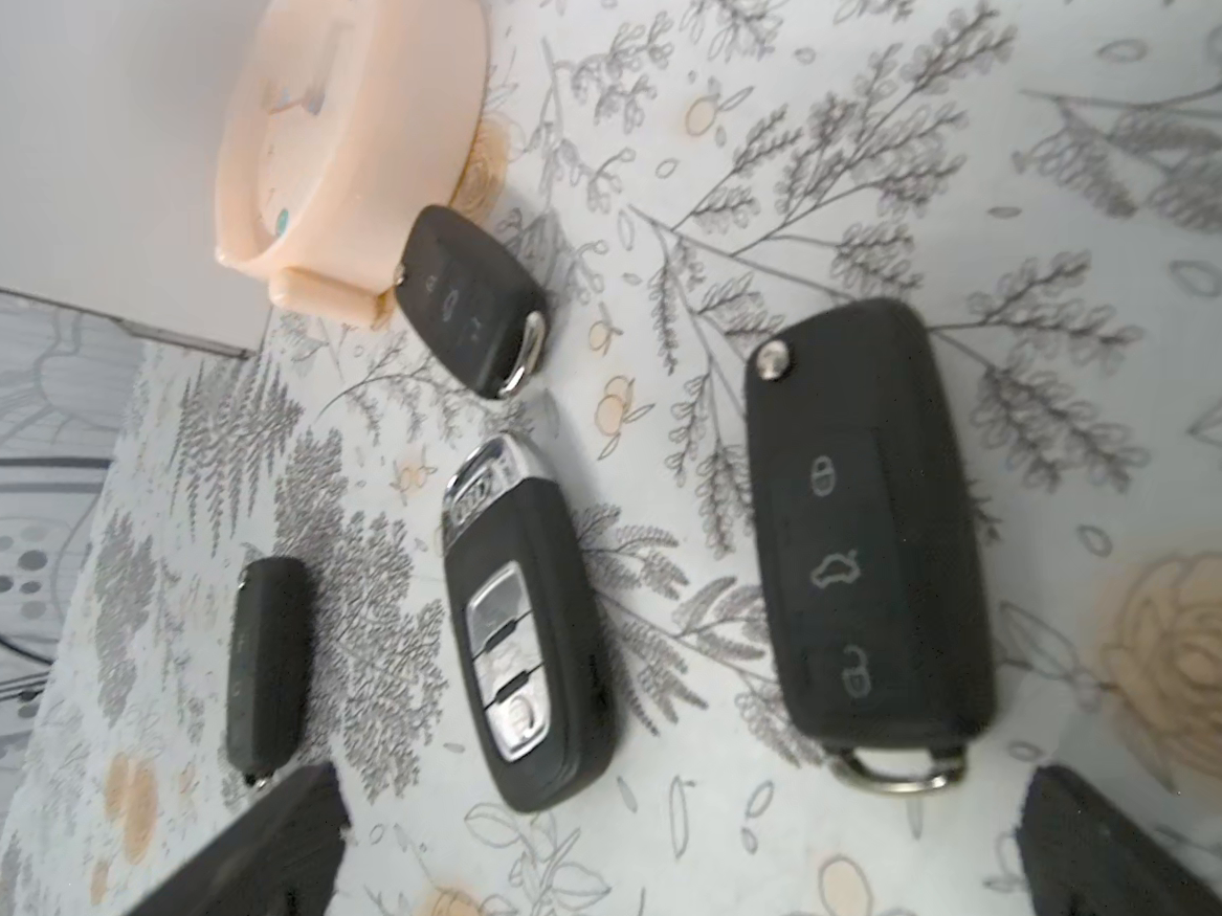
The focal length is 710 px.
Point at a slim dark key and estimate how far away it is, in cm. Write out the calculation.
Location: (268, 655)
Edges: (229, 668), (312, 673)
Size in pixels = √((312 − 229)² + (673 − 668)²) = 83 px
Actual size ≈ 2.8 cm
Depth = focal length × actual size / size in pixels = 710 × 2.8 / 83 = 24.0 cm
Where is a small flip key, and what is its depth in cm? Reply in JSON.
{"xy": [470, 297], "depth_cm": 18.6}
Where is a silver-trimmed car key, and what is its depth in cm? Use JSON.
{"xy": [531, 635], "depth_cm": 15.1}
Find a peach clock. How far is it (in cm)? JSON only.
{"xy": [349, 101], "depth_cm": 21.1}
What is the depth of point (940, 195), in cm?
12.6
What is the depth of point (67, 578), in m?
0.510
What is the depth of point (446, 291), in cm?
19.3
